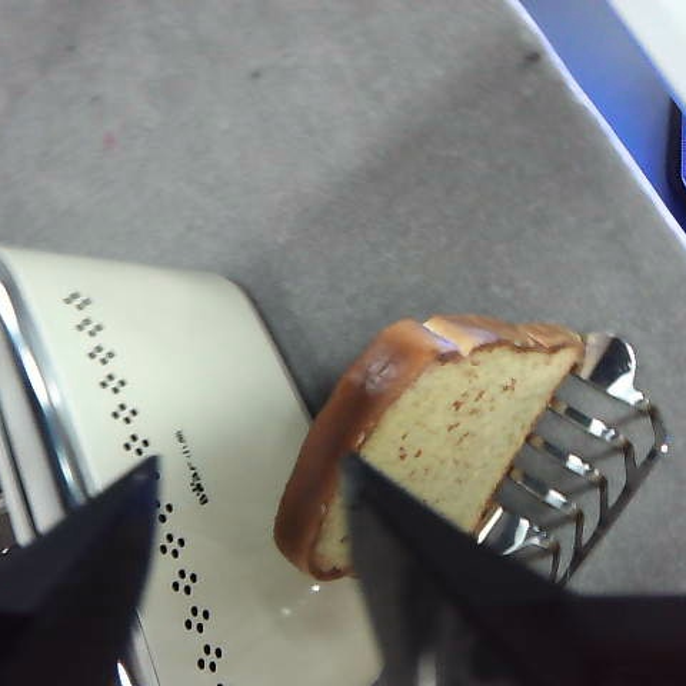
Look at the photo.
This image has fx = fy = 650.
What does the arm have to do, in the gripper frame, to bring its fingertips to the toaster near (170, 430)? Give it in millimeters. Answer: You'd move 34 millimetres to the left, 57 millimetres down and 134 millimetres forward.
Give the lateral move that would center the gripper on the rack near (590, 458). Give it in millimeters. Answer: Estimate: 151 millimetres to the right.
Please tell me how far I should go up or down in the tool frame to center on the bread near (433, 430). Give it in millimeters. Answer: The up/down offset of the bread near (433, 430) from the tool axis, in the tool frame, is 39 millimetres down.
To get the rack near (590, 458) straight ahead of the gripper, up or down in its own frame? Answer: In the gripper frame, the vertical direction toward the rack near (590, 458) is down.
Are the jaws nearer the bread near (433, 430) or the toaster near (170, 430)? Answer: It's the bread that's closer.
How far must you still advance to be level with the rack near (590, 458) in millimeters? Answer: 151 millimetres along the approach axis.
